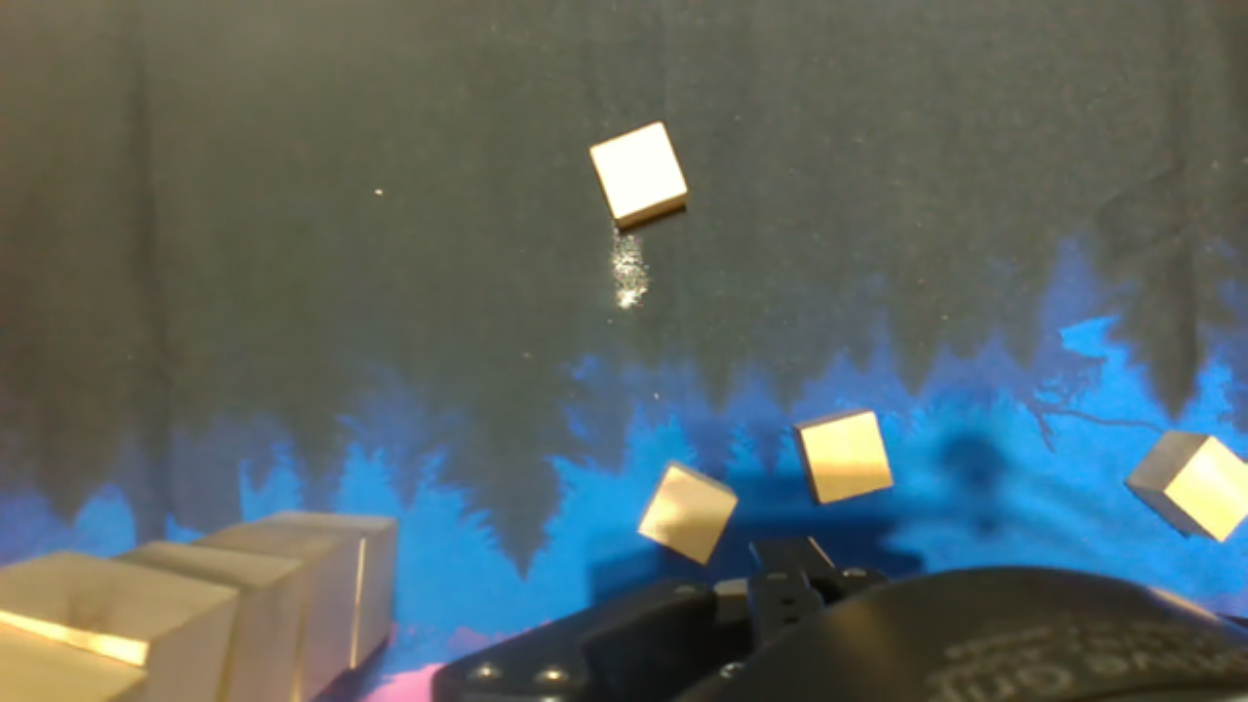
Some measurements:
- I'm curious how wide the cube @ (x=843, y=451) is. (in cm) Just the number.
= 3.1
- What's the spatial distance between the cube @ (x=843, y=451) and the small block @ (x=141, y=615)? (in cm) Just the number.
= 24.3
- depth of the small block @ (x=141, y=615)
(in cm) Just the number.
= 20.1
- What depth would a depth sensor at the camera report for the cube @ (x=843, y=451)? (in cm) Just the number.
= 34.6
